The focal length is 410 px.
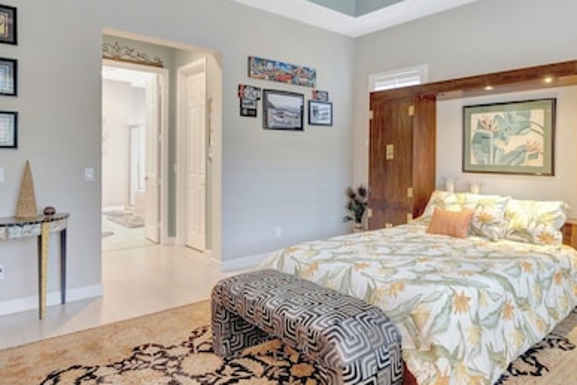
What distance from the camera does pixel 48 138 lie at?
3.74 m

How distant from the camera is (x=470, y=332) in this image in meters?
2.15

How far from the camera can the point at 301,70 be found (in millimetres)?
5289

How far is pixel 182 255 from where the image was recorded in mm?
5764

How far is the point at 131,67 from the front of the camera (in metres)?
6.00

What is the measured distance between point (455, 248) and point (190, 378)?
213cm

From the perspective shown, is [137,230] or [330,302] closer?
[330,302]

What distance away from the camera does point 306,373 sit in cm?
255

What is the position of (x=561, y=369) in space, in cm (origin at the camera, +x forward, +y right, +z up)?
(249, 171, -110)

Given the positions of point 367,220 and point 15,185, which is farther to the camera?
point 367,220

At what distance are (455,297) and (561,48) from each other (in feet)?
9.70

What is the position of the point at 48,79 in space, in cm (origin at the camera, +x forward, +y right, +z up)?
(370, -203, 97)

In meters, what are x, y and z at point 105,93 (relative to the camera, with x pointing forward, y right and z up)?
(10.48, -4.43, 2.46)

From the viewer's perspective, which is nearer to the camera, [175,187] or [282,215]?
[282,215]

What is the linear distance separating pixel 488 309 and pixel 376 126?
3092 millimetres

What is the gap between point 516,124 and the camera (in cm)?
401

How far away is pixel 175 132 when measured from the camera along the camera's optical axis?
21.2ft

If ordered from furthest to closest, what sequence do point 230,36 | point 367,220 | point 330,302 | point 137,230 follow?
point 137,230 → point 367,220 → point 230,36 → point 330,302

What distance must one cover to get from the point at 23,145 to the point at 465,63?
4399 millimetres

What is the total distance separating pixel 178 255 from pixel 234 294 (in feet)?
11.0

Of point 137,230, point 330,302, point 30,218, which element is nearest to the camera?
point 330,302

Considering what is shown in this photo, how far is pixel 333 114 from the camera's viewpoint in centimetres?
570

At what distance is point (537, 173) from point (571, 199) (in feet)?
1.25
